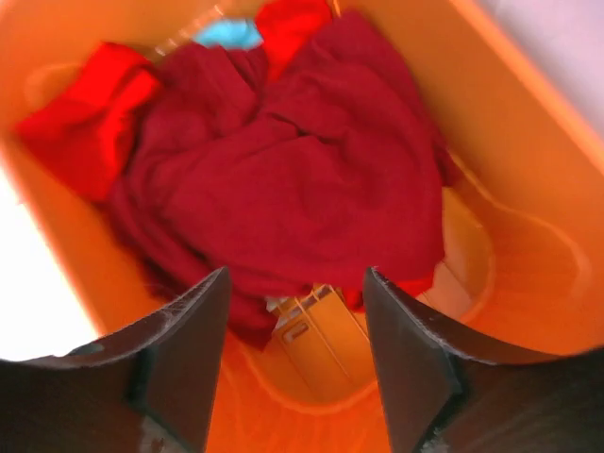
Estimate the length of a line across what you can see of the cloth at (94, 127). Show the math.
Physical size ≈ 10.8 cm
Endpoints: (51, 171), (153, 69)
Size in pixels = √((153 − 51)² + (171 − 69)²) = 144 px
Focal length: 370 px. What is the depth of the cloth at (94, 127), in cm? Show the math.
Distance = focal length × physical size / size in pixels = 370 × 10.8 / 144 = 27.8 cm
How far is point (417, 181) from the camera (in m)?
0.246
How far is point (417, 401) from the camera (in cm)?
8.0
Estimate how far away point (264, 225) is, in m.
0.249
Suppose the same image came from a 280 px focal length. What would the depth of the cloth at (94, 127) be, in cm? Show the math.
Distance = focal length × physical size / size in pixels = 280 × 10.8 / 144 = 21.0 cm
